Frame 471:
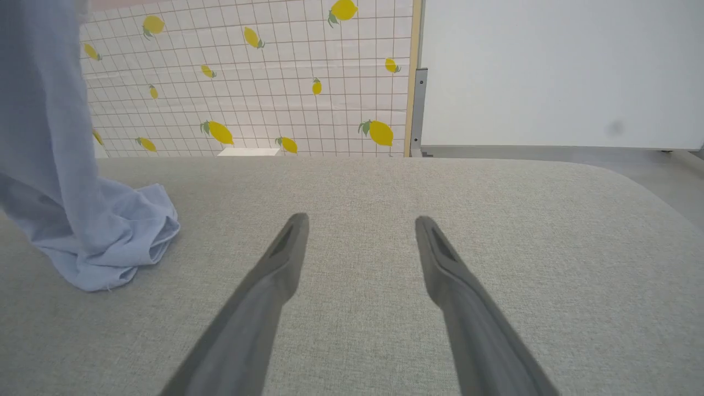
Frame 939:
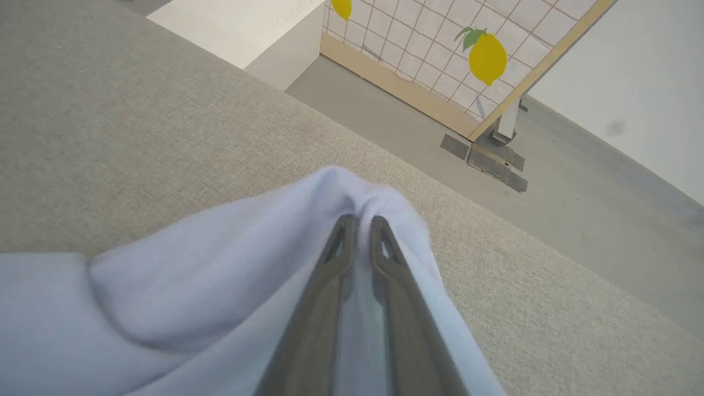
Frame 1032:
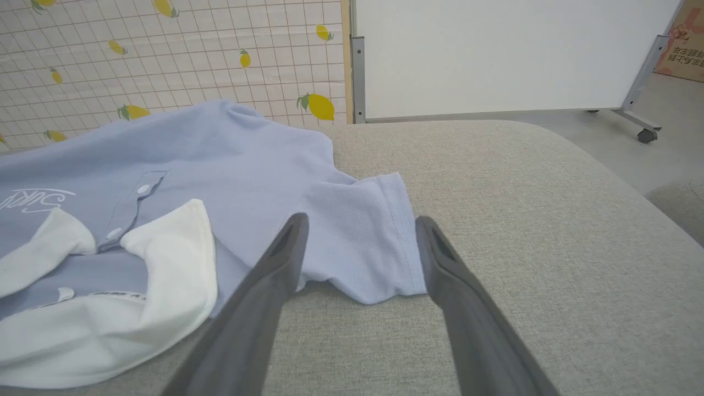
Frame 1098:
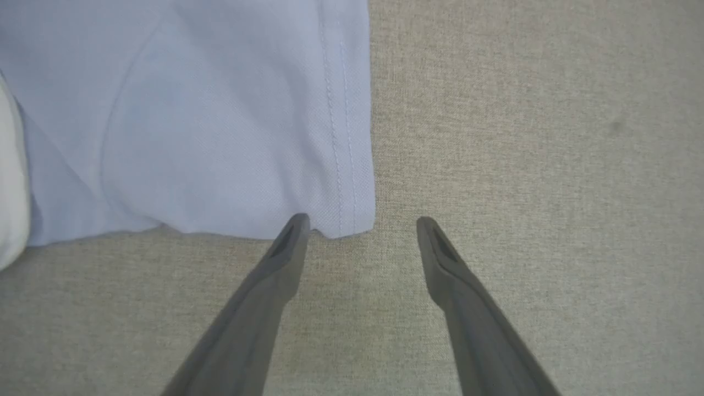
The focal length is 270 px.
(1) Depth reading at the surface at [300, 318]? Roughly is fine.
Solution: About 0.12 metres
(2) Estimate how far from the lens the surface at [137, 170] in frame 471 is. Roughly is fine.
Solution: About 0.43 metres
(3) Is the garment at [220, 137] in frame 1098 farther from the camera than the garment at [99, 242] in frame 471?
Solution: Nope
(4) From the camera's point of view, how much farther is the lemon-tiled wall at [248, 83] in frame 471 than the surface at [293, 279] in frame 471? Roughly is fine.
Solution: About 0.79 metres
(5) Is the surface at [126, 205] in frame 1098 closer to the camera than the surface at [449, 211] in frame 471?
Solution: Yep
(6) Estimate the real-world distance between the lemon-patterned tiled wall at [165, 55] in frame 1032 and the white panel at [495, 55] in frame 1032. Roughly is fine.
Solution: About 1.08 metres
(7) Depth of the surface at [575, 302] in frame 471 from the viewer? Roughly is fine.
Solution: About 0.21 metres
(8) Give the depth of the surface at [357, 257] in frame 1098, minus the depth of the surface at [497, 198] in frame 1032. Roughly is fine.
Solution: -0.13 metres
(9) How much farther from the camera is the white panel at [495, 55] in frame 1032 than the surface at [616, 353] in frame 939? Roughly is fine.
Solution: 0.79 metres
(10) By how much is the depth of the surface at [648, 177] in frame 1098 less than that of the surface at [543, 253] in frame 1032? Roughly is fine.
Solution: 0.06 metres
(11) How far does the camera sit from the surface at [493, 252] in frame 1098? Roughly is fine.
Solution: About 0.13 metres
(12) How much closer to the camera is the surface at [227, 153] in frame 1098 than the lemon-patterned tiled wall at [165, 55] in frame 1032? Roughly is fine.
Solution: 0.64 metres
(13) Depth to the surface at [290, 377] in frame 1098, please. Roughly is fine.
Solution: About 0.12 metres
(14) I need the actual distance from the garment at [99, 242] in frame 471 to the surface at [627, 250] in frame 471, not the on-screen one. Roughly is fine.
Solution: About 0.49 metres
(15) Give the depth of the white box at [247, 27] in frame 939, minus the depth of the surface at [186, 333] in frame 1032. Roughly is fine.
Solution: 0.35 metres
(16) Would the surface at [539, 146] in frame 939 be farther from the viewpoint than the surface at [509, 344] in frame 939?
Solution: Yep
